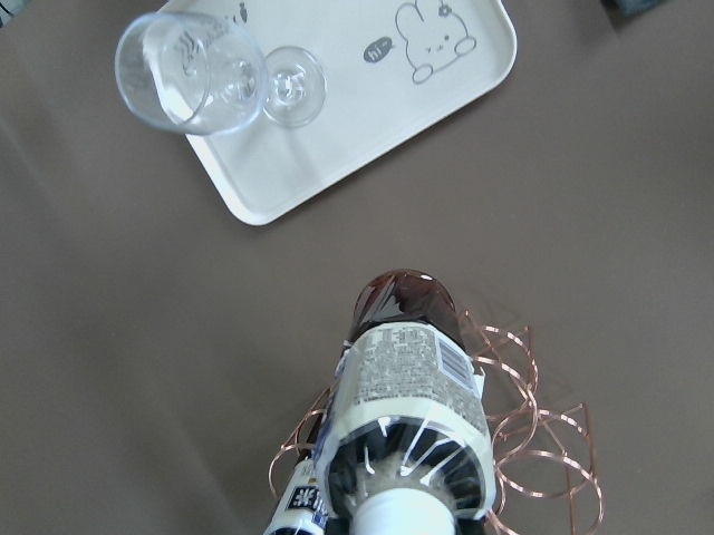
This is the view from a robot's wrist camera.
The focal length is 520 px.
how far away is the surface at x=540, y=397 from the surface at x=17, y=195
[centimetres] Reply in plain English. 62.0 centimetres
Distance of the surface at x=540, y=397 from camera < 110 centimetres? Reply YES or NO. YES
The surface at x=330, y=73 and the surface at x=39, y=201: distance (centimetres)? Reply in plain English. 37.9 centimetres or so.
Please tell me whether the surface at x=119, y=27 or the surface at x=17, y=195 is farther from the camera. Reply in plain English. That's the surface at x=17, y=195.
